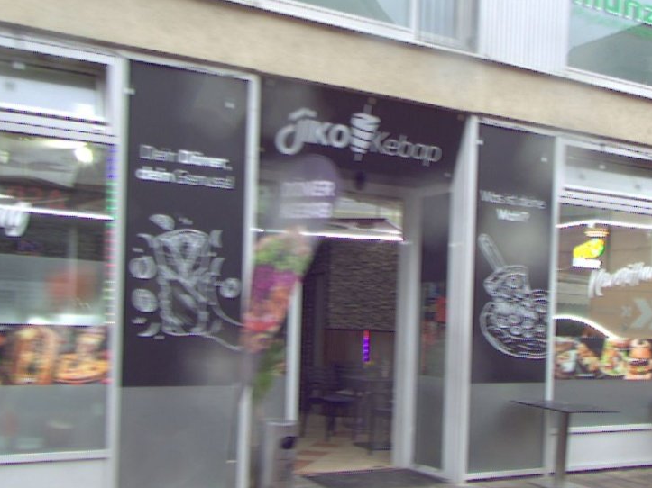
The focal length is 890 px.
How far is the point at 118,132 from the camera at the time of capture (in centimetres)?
637

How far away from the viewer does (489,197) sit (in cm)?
815

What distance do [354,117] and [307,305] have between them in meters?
6.41

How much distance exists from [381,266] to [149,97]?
22.2ft

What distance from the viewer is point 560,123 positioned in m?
8.60

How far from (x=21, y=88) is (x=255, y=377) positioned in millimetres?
2777

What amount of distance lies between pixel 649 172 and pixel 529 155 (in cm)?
174

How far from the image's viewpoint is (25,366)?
5919mm

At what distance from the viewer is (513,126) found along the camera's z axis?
8.49 m

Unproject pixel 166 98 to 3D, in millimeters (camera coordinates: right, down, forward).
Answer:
(-1132, -985, 6402)

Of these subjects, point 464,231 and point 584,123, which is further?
point 584,123

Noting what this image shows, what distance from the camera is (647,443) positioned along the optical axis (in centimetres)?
916

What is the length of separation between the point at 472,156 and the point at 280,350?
2435 mm

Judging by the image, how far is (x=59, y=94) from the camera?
20.5 ft

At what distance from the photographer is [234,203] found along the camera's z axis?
6676 millimetres

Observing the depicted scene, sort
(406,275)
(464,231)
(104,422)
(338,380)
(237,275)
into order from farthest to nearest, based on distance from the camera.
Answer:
(338,380)
(406,275)
(464,231)
(237,275)
(104,422)

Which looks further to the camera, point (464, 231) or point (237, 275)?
point (464, 231)

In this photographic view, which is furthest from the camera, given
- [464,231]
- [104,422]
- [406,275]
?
[406,275]

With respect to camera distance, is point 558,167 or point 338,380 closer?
point 558,167

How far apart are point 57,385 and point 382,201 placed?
24.5ft

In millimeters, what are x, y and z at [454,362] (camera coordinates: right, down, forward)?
(1146, 1021, 7920)

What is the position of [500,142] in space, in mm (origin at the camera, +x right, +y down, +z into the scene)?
(1564, -862, 8060)

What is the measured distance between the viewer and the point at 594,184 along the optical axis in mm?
8827
